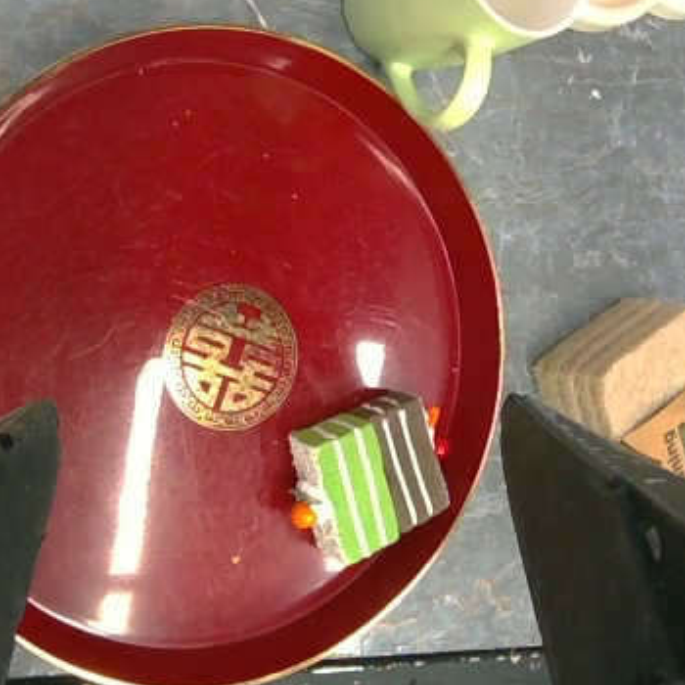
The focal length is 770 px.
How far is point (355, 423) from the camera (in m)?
0.38
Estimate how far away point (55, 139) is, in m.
0.33
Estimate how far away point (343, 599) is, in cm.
39.7
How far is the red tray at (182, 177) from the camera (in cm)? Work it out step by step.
Physical size ≈ 29.7 cm
Opposite edges: (21, 91), (381, 611)
Apparent size = √((381 - 21)² + (611 - 91)²) = 632 px
Depth = focal length · physical size / apparent size = 770 · 29.7 / 632 = 36.2 cm
